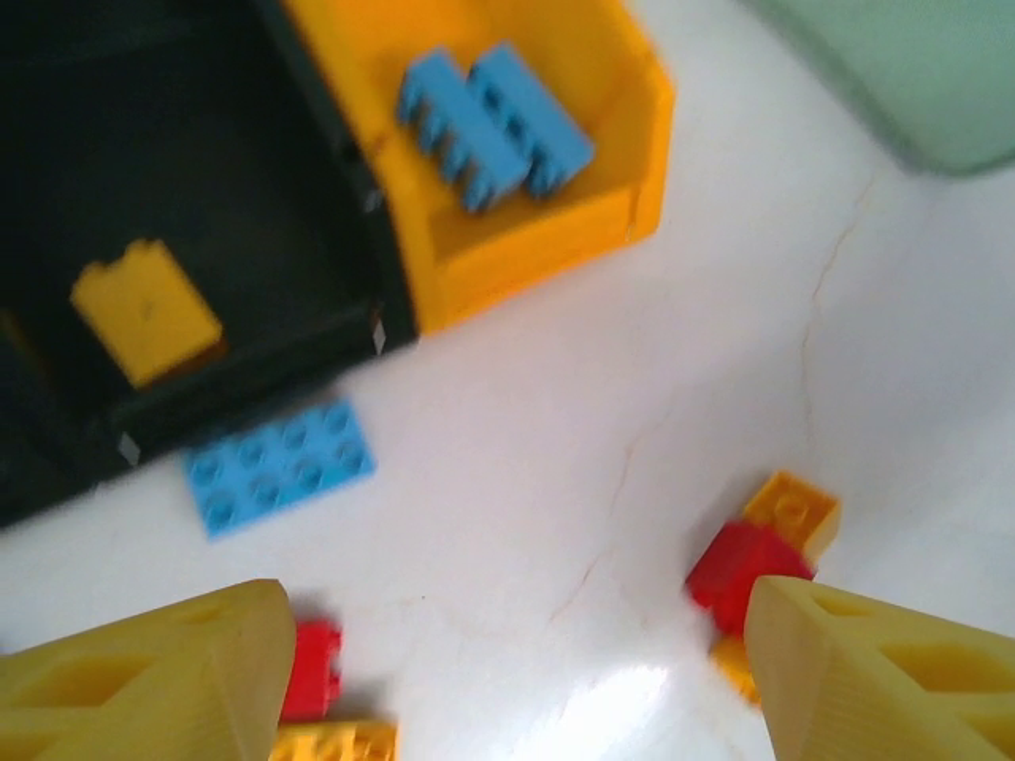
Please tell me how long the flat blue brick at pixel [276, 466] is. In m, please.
0.063m

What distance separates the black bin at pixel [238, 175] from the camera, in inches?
10.2in

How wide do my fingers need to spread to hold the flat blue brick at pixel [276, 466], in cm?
3.2cm

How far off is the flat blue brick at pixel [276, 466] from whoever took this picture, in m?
0.229m

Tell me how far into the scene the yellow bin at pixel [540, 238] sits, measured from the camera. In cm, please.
25.2cm

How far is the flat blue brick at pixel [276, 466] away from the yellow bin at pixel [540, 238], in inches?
5.3in

